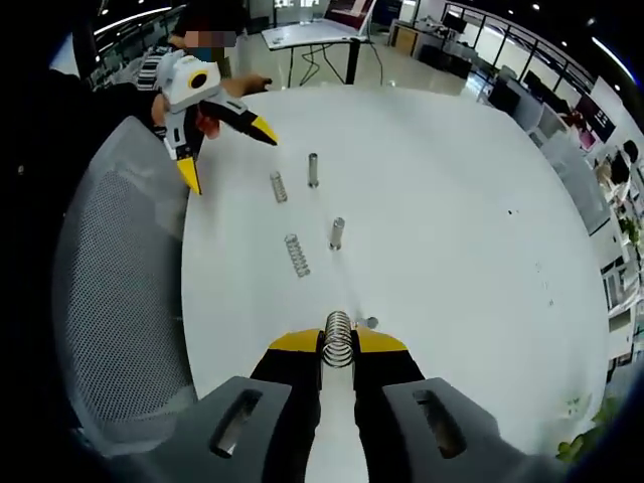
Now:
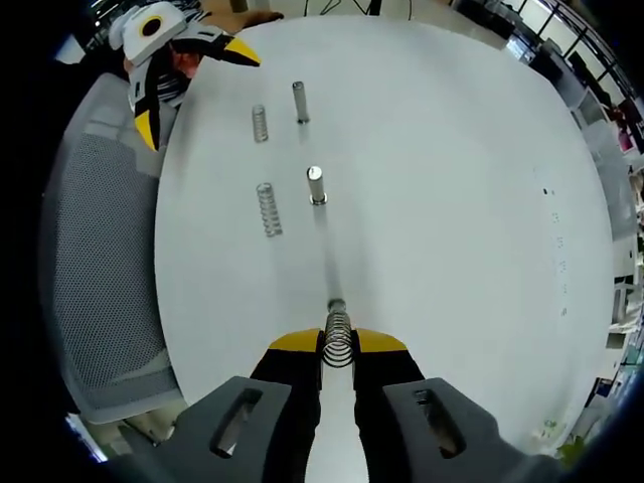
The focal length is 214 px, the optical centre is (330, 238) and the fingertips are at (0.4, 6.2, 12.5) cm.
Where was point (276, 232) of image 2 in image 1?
[306, 273]
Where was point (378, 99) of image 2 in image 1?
[369, 162]
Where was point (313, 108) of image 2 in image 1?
[320, 172]
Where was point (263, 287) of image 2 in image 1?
[298, 318]
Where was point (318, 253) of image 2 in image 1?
[341, 288]
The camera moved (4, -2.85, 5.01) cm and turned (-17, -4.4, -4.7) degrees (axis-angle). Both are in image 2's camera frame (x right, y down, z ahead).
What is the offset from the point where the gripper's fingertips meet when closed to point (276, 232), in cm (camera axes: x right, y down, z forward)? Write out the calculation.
In image 1: (306, 273)
Lens distortion: small
Without the rotation = (306, 273) rotated by (17, 4.4, 4.7) degrees = (323, 208)
Parallax in x = 323 - 276 = 47 px
Pixels from centre = 323 - 330 = -7 px
Depth = (focal length * move right - pixels from centre * move ahead) / parallax = (214 * 4 - (-7) * 5.01) / 47 = (856 - (-35.07)) / 47 = 891.07 / 47 = 19.0 cm
Right of the camera = (x - centre x) * depth / focal length = (276 - 330) * 19.0 / 214 = -4.8 cm
Down from the camera = (y - centre y) * depth / focal length = (232 - 238) * 19.0 / 214 = -0.5 cm
From the fingertips = (right, down, depth) - fingertips = (-4.8, -0.5, 19.0) - (0.4, 6.2, 12.5) = (-5.2, -6.7, 6.5) cm
Between the fingers? no
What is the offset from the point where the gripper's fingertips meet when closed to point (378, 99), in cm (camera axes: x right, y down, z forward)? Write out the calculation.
In image 1: (369, 162)
Lens distortion: too large to triangulate
Depth by eye ~ 22.7 cm
Right of the camera ~ 6.2 cm
Down from the camera ~ -17.8 cm
From the fingertips = (right, down, depth) - fingertips = (6.2, -17.8, 22.7) - (0.4, 6.2, 12.5) = (5.8, -24.0, 10.2) cm
Between the fingers? no
